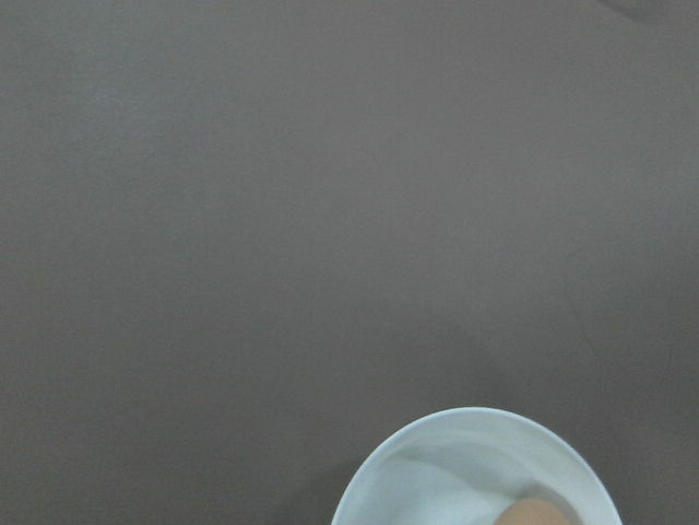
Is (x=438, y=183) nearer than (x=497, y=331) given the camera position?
No

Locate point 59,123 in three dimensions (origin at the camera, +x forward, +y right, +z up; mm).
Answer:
(260, -149, 73)

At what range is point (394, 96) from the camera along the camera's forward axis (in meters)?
0.30

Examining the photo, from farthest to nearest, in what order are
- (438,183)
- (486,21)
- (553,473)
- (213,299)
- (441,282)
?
(486,21) → (438,183) → (441,282) → (213,299) → (553,473)

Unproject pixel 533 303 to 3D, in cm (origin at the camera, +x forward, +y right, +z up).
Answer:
(27.1, 9.8, -2.0)

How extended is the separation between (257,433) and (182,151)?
148 millimetres

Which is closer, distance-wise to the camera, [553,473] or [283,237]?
[553,473]

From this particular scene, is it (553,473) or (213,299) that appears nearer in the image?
(553,473)

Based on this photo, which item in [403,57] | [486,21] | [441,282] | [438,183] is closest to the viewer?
[441,282]

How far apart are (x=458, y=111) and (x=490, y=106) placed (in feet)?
0.07

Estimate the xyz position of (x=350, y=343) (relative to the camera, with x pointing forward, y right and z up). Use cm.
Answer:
(24.7, 0.0, -3.8)

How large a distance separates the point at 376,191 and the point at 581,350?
0.14m

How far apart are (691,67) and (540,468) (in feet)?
1.02

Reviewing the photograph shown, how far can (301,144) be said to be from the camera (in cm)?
28.1

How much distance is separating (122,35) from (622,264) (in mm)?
310

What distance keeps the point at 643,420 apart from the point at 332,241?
18.4cm

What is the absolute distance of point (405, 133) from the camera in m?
0.29

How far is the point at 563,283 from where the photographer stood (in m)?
0.28

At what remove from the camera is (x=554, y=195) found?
29.8 cm

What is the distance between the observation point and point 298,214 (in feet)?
0.87

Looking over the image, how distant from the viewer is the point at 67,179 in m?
0.25

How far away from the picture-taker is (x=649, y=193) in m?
0.31

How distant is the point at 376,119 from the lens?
295mm
